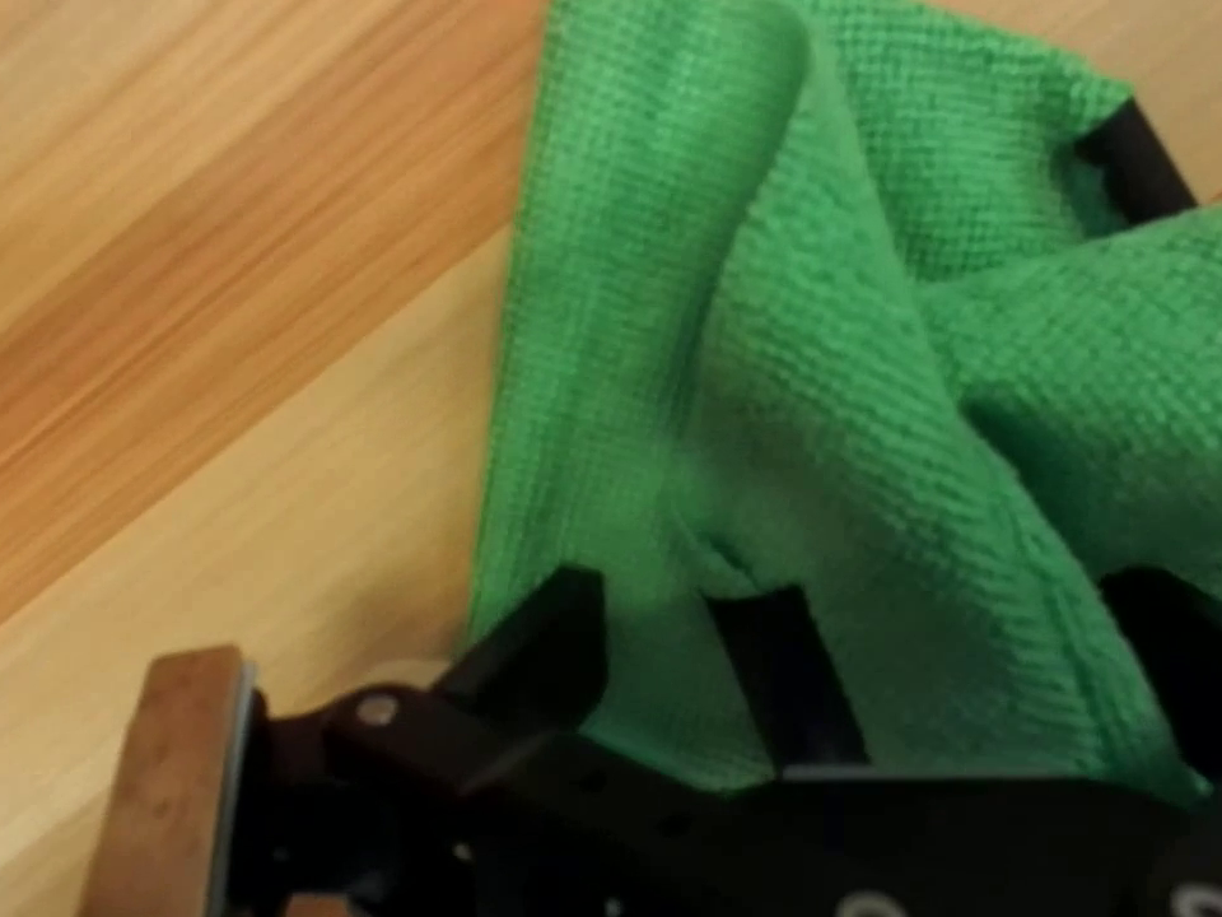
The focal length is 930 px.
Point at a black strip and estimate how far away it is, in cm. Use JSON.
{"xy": [754, 615], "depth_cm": 13.3}
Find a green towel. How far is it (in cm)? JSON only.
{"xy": [895, 390], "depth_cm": 11.2}
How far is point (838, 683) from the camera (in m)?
0.13
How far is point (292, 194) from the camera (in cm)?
14.1
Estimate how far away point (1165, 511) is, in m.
0.12
